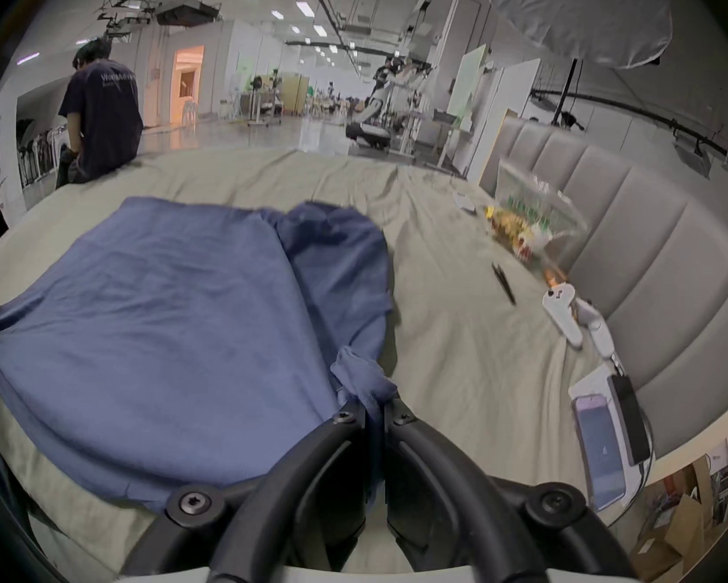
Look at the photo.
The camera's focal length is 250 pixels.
> Is the spot at (366, 280) nearer to the point the photo was taken from than the spot at (299, 139)? Answer yes or no.
Yes
> Which has more distance from the camera: the spot at (354, 110) or the spot at (427, 172)?
The spot at (354, 110)
> the depth at the spot at (225, 395)?
17.4 cm
> between the spot at (421, 193) and the spot at (279, 130) which is further from camera
The spot at (279, 130)
